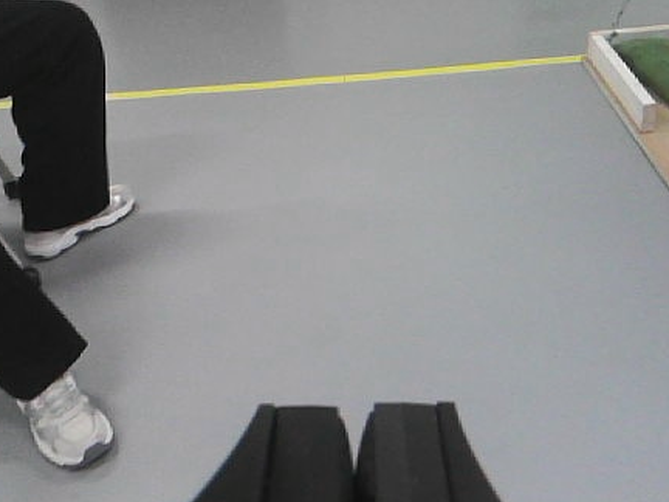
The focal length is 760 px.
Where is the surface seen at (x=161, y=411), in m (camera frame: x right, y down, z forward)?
(-0.305, 0.284, 1.365)

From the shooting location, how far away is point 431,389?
1333mm

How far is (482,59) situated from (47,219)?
1.47 metres

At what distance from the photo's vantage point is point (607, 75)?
7.293 ft

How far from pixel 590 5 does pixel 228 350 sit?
2.09 meters

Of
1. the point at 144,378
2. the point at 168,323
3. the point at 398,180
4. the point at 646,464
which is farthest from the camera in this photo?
the point at 398,180

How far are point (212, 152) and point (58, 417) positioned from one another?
1055 millimetres

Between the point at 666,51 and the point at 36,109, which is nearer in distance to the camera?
the point at 36,109

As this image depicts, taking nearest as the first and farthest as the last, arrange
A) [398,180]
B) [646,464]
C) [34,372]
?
[646,464] → [34,372] → [398,180]

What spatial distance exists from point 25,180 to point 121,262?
0.28 meters

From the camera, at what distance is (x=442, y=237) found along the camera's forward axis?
1.71m

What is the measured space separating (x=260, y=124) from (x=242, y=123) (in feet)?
0.21

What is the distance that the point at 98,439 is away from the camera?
1273 millimetres

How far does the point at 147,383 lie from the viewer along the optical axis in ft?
4.68

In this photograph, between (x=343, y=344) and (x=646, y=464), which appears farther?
(x=343, y=344)

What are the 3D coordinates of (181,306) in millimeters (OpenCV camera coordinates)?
(-318, 115, 1613)

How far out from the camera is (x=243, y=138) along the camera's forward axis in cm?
222.8

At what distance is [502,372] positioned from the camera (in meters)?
1.35

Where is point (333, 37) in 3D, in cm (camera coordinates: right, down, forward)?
(-0.2, -78.2, 283.4)

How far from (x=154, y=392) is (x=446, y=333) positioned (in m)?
0.55

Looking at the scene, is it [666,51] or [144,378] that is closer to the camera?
[144,378]

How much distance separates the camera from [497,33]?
270.4 cm

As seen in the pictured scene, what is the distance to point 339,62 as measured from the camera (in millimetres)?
2629
